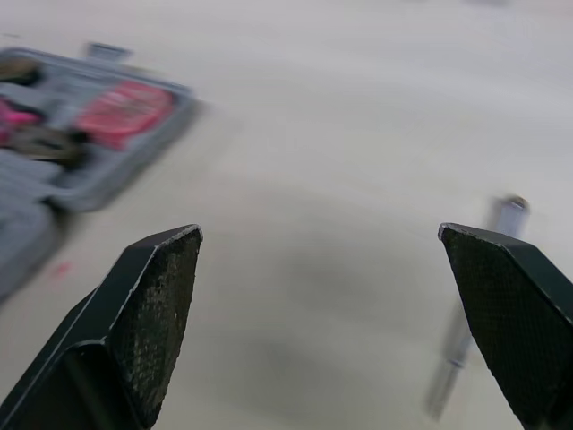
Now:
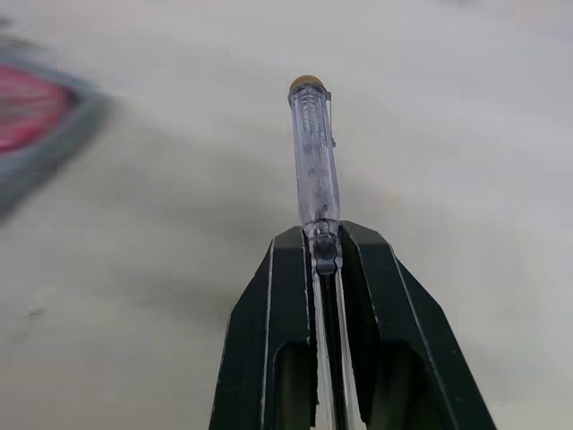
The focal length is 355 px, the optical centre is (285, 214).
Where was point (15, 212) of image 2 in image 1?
[140, 172]
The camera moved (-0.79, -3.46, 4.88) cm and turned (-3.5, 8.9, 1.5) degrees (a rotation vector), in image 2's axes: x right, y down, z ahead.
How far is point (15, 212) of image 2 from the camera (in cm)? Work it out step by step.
In image 1: (140, 172)
Lens distortion: small
Without the rotation = (140, 172) rotated by (3.5, -8.9, -1.5) degrees = (67, 150)
Parallax in y = 150 - 212 = -62 px
Pixels from centre = 150 - 214 = -64 px
Depth = (focal length * move down - pixels from centre * move ahead) / parallax = (355 * (-3.46) - (-64) * 4.88) / (-62) = (-1228.3 - (-312.32)) / (-62) = -915.98 / (-62) = 14.8 cm
